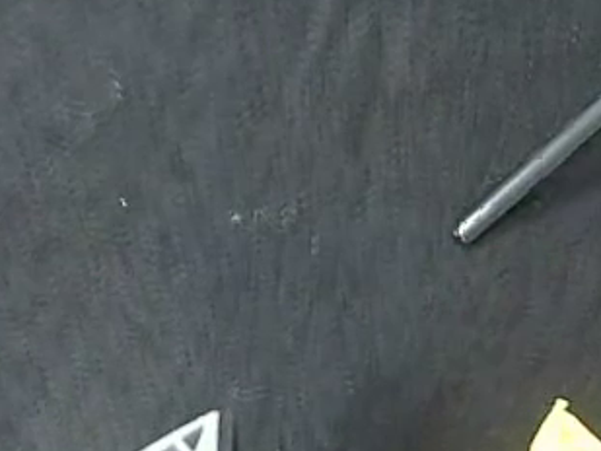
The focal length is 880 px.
The distance between the lens and point 520,49 is nineteen centimetres.
The distance between the lens and point 446,212 is eighteen centimetres.
The distance between the lens and point 553,205 is eighteen centimetres.
The distance between the lens and point 150,380 is seventeen centimetres.
The distance between the lens and point 70,53 is nineteen centimetres.
The distance between the lens and point 288,90 is nineteen centimetres.
In camera coordinates, point 45,321 has a depth of seventeen centimetres.
